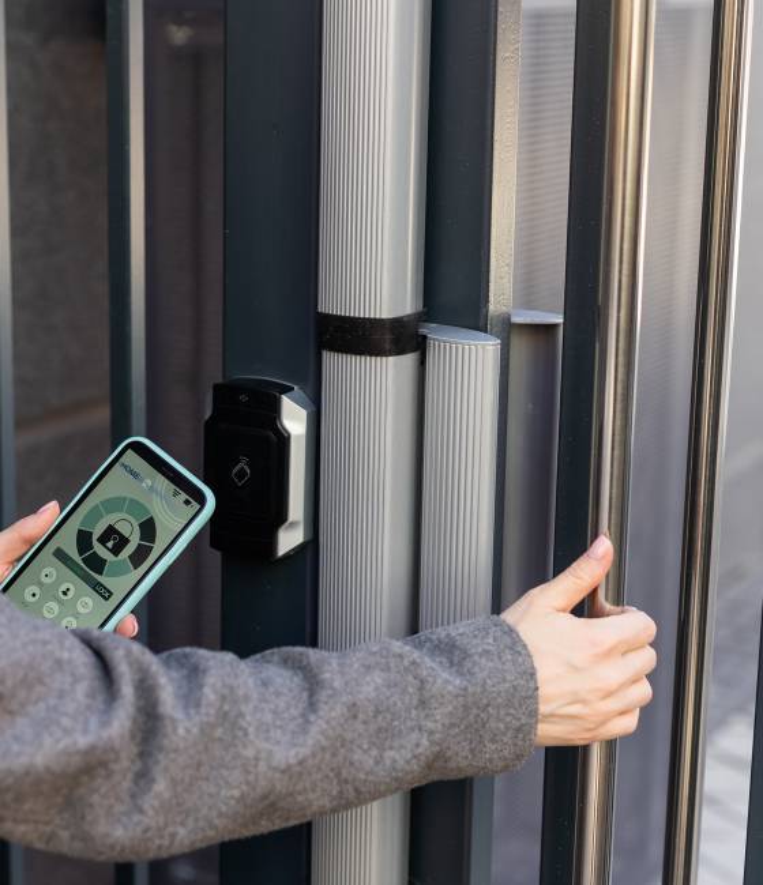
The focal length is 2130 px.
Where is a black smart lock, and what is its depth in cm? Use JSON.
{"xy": [260, 467], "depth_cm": 156.3}
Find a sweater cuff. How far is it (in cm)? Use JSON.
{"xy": [488, 697], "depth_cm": 137.8}
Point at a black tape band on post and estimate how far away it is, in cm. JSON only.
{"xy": [369, 334], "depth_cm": 150.5}
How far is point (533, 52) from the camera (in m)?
1.626
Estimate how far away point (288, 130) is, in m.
1.548
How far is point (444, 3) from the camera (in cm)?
150.3
